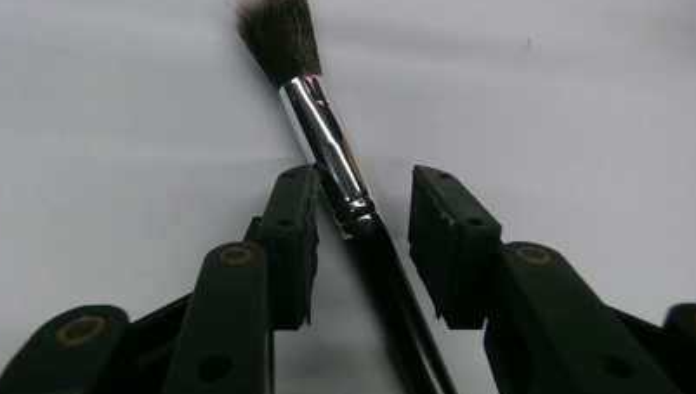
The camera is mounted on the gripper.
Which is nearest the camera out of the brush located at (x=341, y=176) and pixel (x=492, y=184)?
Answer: brush located at (x=341, y=176)
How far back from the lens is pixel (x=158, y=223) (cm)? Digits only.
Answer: 9.8
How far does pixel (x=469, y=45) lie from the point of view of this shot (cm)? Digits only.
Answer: 12.3
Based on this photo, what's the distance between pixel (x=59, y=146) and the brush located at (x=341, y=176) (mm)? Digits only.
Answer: 74
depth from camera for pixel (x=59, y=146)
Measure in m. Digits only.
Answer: 0.096
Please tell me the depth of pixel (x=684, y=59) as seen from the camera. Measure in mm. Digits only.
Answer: 139
